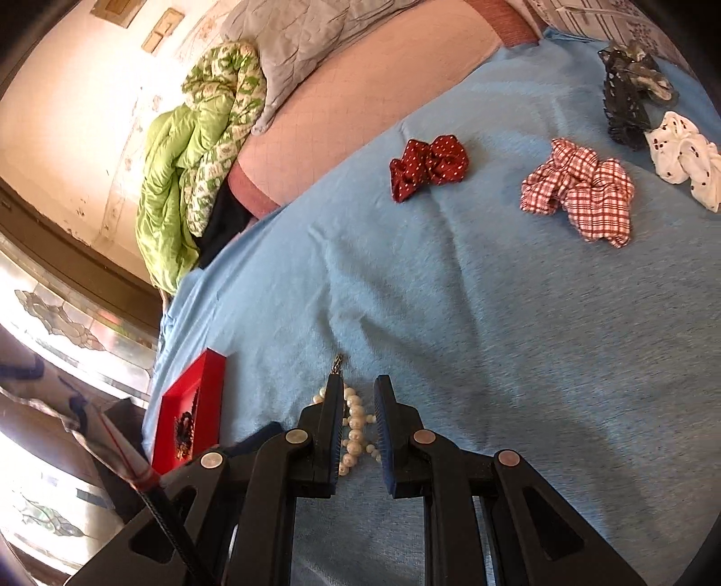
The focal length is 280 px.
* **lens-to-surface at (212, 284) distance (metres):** 0.62
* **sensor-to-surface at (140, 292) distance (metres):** 1.08
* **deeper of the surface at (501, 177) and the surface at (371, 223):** surface at (371, 223)
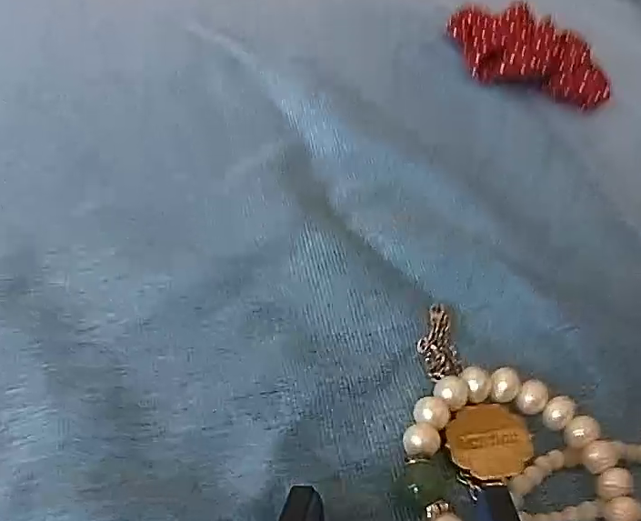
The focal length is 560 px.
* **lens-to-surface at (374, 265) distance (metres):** 0.19
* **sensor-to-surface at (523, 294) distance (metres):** 0.18
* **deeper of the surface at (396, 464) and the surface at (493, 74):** surface at (493, 74)
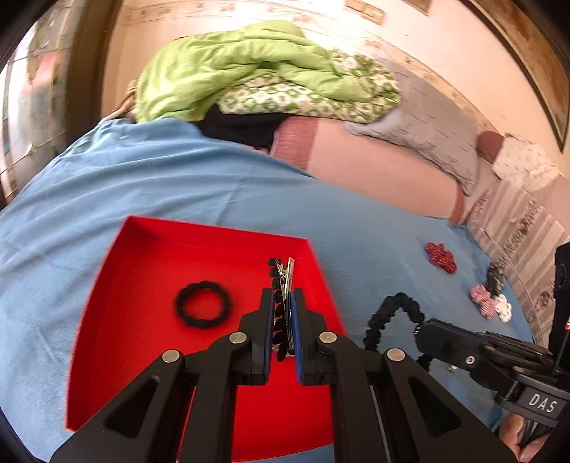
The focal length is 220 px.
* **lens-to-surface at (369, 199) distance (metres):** 0.61
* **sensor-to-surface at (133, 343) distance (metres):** 0.14
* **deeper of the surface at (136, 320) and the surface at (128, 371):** surface at (136, 320)
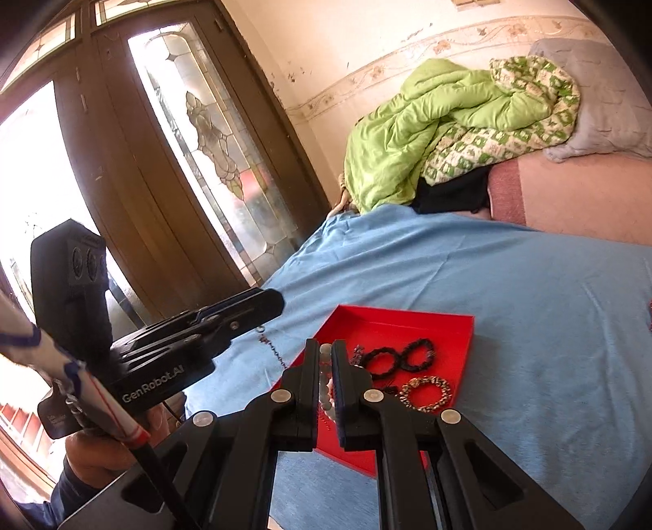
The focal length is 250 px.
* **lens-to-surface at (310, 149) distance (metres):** 1.17
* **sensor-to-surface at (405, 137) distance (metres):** 0.61
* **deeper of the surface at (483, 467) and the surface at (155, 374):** surface at (155, 374)
